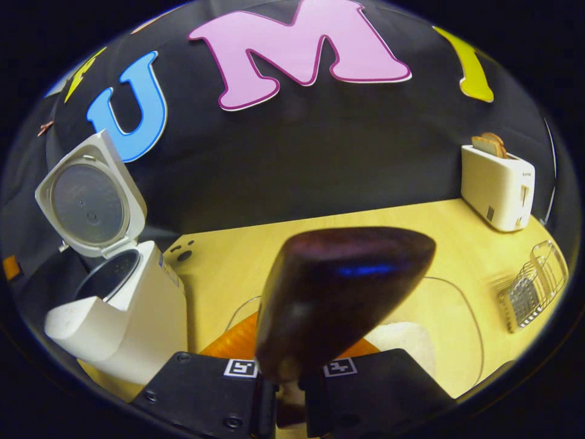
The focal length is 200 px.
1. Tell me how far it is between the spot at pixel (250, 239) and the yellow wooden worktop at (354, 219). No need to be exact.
Around 0.27 m
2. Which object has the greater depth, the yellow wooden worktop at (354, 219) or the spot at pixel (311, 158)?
The yellow wooden worktop at (354, 219)
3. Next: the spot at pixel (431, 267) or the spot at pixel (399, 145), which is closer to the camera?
The spot at pixel (431, 267)
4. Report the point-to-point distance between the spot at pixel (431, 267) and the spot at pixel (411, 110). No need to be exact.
Around 0.33 m
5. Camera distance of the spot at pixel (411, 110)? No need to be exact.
Around 0.27 m
